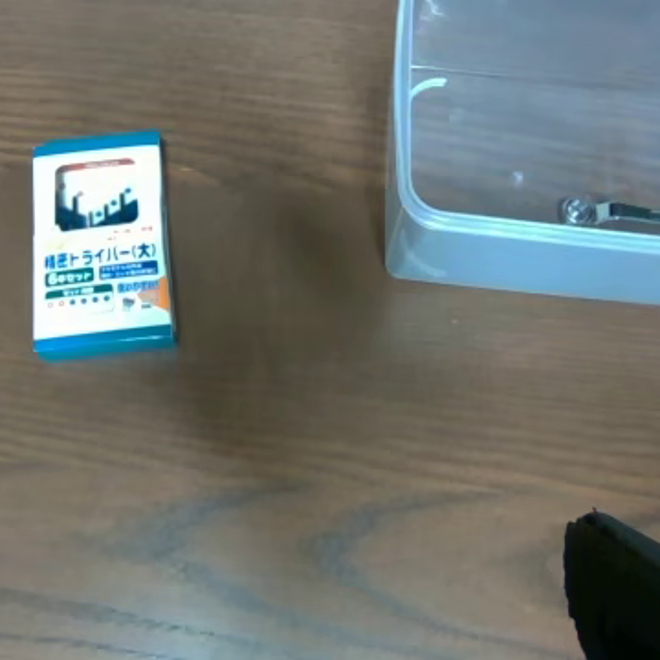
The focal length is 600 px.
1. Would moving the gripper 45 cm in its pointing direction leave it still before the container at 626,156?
no
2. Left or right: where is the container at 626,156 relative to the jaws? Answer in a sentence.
In this image, the container at 626,156 sits on the gripper's right.
